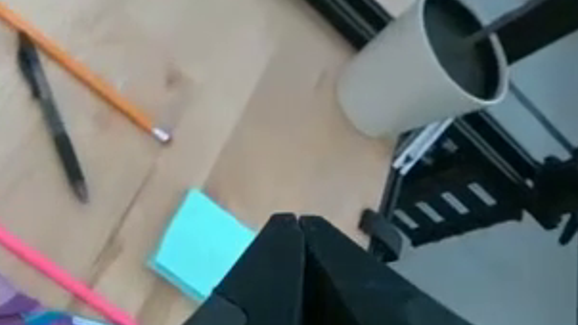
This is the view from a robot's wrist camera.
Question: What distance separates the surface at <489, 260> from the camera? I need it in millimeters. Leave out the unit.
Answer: 2321

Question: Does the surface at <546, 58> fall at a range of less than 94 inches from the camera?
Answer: no

